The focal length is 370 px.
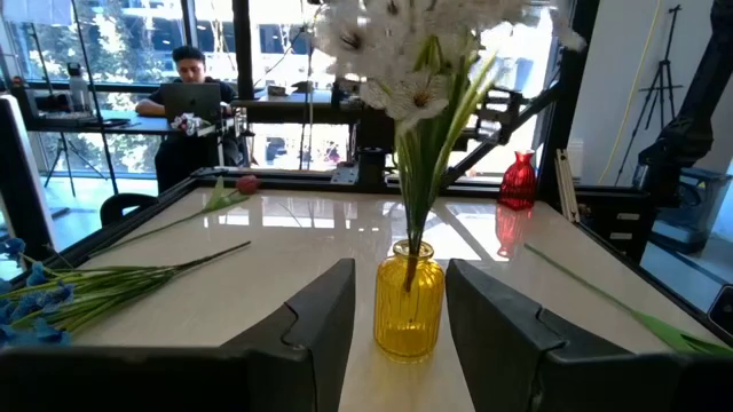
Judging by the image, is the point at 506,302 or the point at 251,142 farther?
the point at 251,142

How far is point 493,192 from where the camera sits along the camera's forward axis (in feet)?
2.646

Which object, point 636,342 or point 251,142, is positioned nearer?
point 636,342

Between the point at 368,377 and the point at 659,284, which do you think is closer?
the point at 368,377

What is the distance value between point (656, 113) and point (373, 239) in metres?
3.990

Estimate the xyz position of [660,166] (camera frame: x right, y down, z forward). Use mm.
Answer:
(625, -96, 788)

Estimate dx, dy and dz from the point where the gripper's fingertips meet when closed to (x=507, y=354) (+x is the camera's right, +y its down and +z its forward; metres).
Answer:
(0.014, 0.006, -0.045)

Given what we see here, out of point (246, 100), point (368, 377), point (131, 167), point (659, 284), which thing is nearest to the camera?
point (368, 377)

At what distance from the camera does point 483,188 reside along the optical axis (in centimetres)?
82.0

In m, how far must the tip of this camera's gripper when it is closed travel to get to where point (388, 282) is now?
0.225

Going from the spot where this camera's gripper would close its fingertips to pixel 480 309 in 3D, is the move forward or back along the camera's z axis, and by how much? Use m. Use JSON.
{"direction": "back", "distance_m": 0.034}

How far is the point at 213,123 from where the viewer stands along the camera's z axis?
2241 millimetres

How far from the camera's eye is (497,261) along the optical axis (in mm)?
536

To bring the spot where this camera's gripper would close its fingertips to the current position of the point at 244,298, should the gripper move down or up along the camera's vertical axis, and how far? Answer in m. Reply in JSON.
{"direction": "down", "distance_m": 0.082}

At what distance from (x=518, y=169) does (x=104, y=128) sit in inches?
94.22

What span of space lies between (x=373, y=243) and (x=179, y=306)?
0.283 metres

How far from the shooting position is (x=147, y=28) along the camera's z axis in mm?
2765

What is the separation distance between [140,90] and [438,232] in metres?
2.818

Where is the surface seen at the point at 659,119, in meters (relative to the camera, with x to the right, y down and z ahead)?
(2.697, -0.852, 3.416)

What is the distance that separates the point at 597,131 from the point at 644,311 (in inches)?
141.49

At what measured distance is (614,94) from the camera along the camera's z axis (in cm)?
334.6

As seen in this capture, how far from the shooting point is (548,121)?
0.748 m

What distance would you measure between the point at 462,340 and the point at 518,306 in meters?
0.021

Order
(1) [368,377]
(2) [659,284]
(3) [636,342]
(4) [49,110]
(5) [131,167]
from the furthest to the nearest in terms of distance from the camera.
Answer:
(5) [131,167] → (4) [49,110] → (2) [659,284] → (3) [636,342] → (1) [368,377]

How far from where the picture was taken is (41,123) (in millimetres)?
2223

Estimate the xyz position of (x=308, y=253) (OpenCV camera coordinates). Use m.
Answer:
(-0.089, 0.062, 0.543)

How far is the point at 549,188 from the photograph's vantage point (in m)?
0.783
